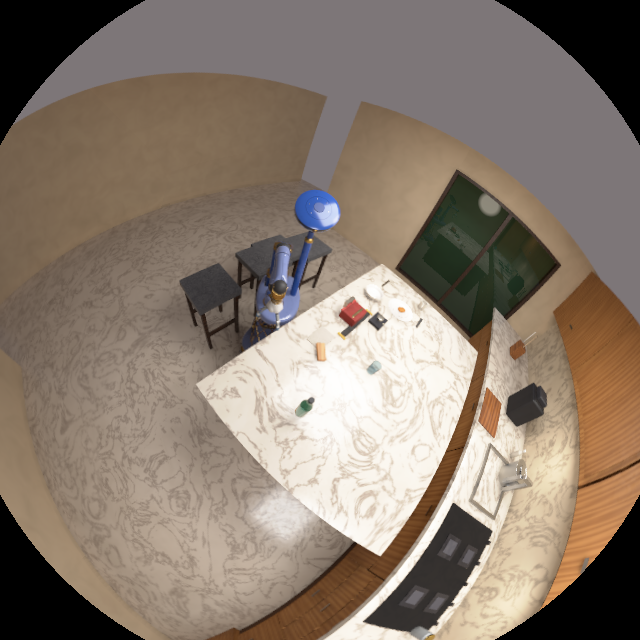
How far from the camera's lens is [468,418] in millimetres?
1722

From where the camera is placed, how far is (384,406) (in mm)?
1363

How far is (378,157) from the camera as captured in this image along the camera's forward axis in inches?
116.28

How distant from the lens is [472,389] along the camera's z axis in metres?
2.077

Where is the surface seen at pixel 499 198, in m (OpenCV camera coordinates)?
(2.568, -1.738, 2.051)

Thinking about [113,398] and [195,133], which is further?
[195,133]

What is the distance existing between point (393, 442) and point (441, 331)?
4.271 ft

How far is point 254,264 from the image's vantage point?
208.5cm

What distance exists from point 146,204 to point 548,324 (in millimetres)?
7743

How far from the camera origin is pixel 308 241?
134.4cm

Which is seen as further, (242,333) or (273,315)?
(242,333)

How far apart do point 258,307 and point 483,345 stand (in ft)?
10.135

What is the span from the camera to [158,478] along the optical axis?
121.5 cm

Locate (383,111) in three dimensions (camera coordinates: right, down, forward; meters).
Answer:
(1.055, -3.463, 2.365)

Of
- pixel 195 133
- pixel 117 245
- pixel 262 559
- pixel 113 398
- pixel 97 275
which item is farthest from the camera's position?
pixel 195 133

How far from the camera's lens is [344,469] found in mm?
1049

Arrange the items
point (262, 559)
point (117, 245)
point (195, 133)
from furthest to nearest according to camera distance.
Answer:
point (195, 133) → point (117, 245) → point (262, 559)

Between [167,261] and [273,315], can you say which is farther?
[167,261]

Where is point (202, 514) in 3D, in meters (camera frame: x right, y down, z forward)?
(-1.016, 1.683, 1.169)

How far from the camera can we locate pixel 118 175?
213.3cm

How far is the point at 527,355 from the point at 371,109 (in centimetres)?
484.8

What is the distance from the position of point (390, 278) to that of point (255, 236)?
8.147 feet

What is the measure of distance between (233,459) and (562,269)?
4.781 meters
